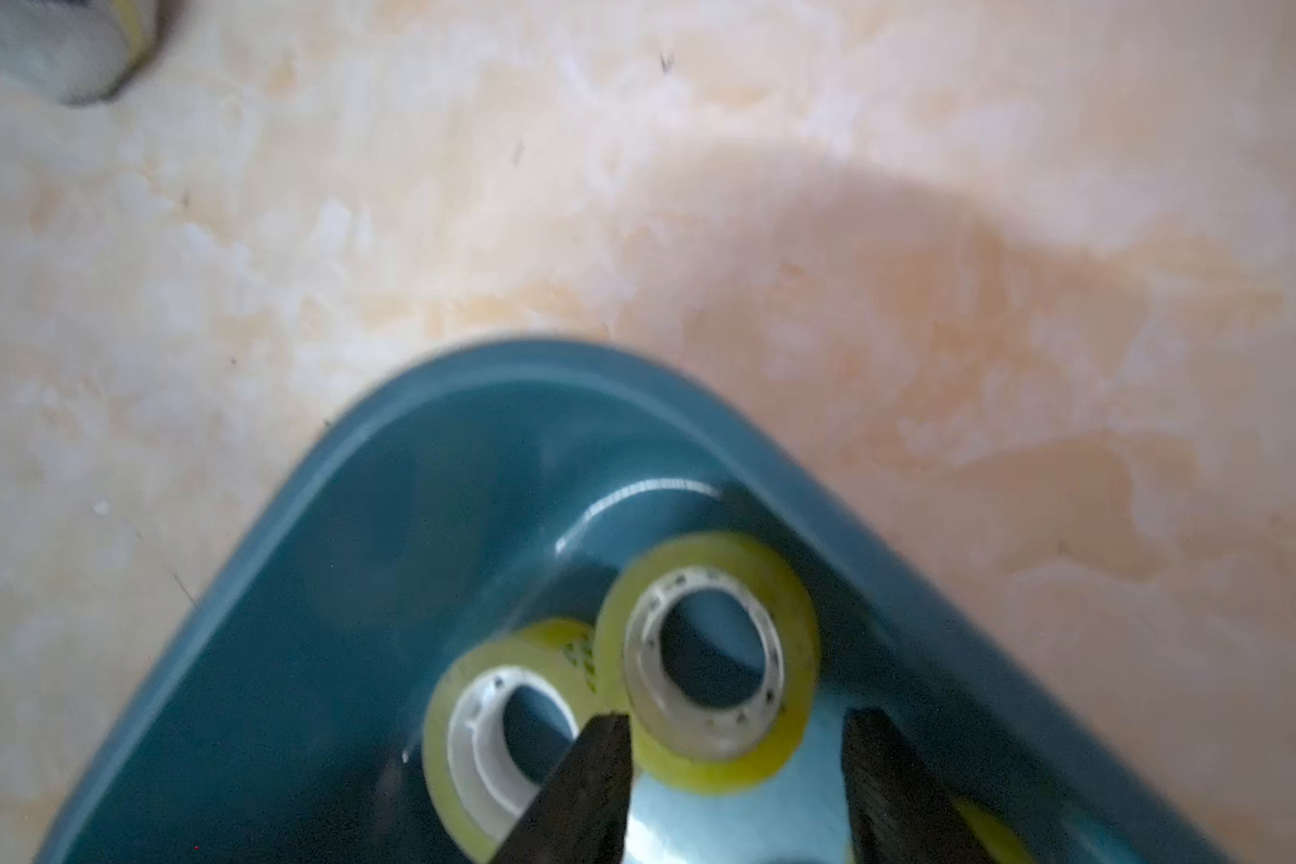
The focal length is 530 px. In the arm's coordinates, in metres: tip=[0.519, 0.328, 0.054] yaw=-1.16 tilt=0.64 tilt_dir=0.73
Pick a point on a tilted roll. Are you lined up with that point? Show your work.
Tilted roll: pixel (711, 650)
Going straight down, the gripper lands at: (744, 730)
Offset right in the picture ≈ -0.010 m
Offset up in the picture ≈ 0.013 m
Picture right, in the arm's axes = (cos(yaw), sin(yaw)) = (cos(-1.16), sin(-1.16)) = (0.399, -0.917)
Picture up, in the arm's axes = (-sin(yaw), cos(yaw)) = (0.917, 0.399)
Move = offset right * picture right + offset up * picture up = -0.010 * (0.399, -0.917) + 0.013 * (0.917, 0.399) = (0.008, 0.014) m
New position = tip + move = (0.519, 0.328) + (0.008, 0.014) = (0.527, 0.342) m
Distance to move = sqrt(0.008^2 + 0.014^2) = 0.016 m
Lined up (within 0.02 m)? 0.016 < 0.02, so yes
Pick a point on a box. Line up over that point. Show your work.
Box: pixel (292, 525)
Going straight down, the gripper lands at: (744, 730)
Offset right in the picture ≈ -0.060 m
Offset up in the picture ≈ 0.038 m
Picture right, in the arm's axes = (cos(yaw), sin(yaw)) = (cos(-1.16), sin(-1.16)) = (0.399, -0.917)
Picture up, in the arm's axes = (-sin(yaw), cos(yaw)) = (0.917, 0.399)
Move = offset right * picture right + offset up * picture up = -0.060 * (0.399, -0.917) + 0.038 * (0.917, 0.399) = (0.011, 0.070) m
New position = tip + move = (0.519, 0.328) + (0.011, 0.070) = (0.530, 0.398) m
Distance to move = sqrt(0.011^2 + 0.070^2) = 0.071 m
Lined up before the move (within 0.02 m)? 0.071 >= 0.02, so no
